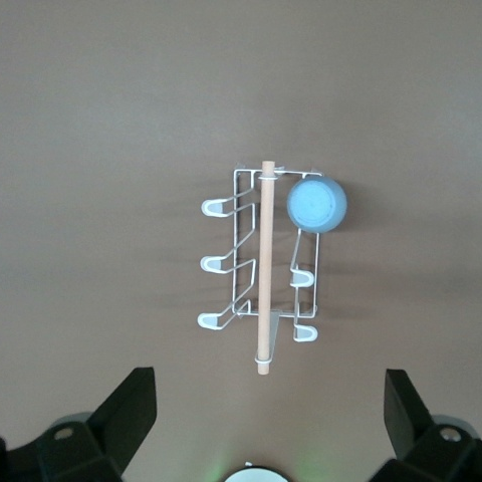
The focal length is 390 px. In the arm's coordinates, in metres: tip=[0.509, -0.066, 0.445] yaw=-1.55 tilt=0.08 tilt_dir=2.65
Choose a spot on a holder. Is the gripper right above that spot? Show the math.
Holder: pixel (302, 278)
Spot straight below the gripper: (299, 239)
Offset right in the image ≈ 0.008 m
Offset up in the image ≈ -0.023 m
Image right, in the arm's axes = (cos(yaw), sin(yaw)) = (cos(-1.55), sin(-1.55)) = (0.021, -1.000)
Image up, in the arm's axes = (-sin(yaw), cos(yaw)) = (1.000, 0.021)
Move = offset right × image right + offset up × image up = 0.008 × (0.021, -1.000) + (-0.023) × (1.000, 0.021) = (-0.023, -0.008) m
Target = tip + move = (0.509, -0.066) + (-0.023, -0.008) = (0.486, -0.074) m
Distance to move = √((-0.023)² + (-0.008)²) = 0.024 m
Lined up (within 0.02 m)? 0.024 ≥ 0.02, so no
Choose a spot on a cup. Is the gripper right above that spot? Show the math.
Cup: pixel (317, 204)
Spot straight below the gripper: (299, 239)
Offset right in the image ≈ 0.026 m
Offset up in the image ≈ 0.063 m
Image right, in the arm's axes = (cos(yaw), sin(yaw)) = (cos(-1.55), sin(-1.55)) = (0.021, -1.000)
Image up, in the arm's axes = (-sin(yaw), cos(yaw)) = (1.000, 0.021)
Move = offset right × image right + offset up × image up = 0.026 × (0.021, -1.000) + 0.063 × (1.000, 0.021) = (0.064, -0.025) m
Target = tip + move = (0.509, -0.066) + (0.064, -0.025) = (0.573, -0.091) m
Distance to move = √(0.064² + (-0.025)²) = 0.069 m
Lined up (within 0.02 m)? 0.069 ≥ 0.02, so no
